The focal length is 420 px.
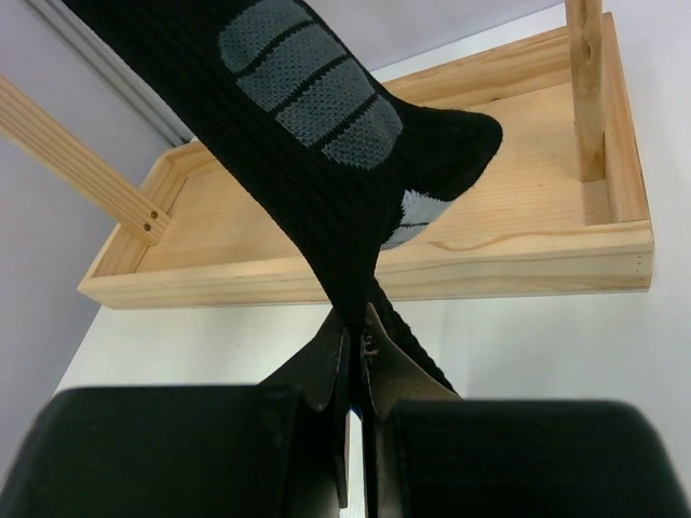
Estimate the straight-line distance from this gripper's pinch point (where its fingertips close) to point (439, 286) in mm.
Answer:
173

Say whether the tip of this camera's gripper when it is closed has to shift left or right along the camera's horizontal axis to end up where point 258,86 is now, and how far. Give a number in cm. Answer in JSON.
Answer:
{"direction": "left", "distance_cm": 2.1}

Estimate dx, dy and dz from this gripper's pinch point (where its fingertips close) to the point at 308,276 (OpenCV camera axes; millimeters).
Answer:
(-36, -5, 193)

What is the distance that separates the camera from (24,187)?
555 mm

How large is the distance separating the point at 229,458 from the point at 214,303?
1.402ft

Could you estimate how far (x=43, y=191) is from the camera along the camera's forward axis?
57.5cm

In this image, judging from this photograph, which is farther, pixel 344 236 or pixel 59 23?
pixel 59 23

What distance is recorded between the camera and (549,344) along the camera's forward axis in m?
0.27

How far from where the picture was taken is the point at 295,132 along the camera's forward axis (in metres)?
0.09

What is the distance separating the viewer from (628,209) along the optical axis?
24.0cm

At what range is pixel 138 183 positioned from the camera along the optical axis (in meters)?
0.71

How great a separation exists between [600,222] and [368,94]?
0.840 ft

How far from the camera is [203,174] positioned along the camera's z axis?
2.029 ft

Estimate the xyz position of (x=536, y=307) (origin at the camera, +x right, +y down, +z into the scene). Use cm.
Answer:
(12.6, 3.2, 28.6)

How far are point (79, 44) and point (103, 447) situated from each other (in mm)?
802

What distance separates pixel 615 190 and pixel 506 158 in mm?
128

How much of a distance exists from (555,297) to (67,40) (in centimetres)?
75.4

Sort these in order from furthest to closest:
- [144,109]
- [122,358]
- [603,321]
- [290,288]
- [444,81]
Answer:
[144,109] → [122,358] → [444,81] → [290,288] → [603,321]

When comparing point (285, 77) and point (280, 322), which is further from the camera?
point (280, 322)

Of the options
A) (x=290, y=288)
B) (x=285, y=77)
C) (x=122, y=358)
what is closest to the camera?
(x=285, y=77)

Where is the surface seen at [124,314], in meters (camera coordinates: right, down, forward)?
(-0.279, 0.068, 0.517)

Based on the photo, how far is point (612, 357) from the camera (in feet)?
0.81

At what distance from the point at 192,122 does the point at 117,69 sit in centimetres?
74.4

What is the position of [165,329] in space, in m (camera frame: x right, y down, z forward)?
(-0.203, 0.077, 0.461)

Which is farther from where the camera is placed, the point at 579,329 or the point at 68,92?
the point at 68,92

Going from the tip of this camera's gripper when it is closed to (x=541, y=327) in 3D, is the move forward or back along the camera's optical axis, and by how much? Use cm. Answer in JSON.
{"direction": "forward", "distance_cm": 12.7}

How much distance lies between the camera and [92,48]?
0.65 m
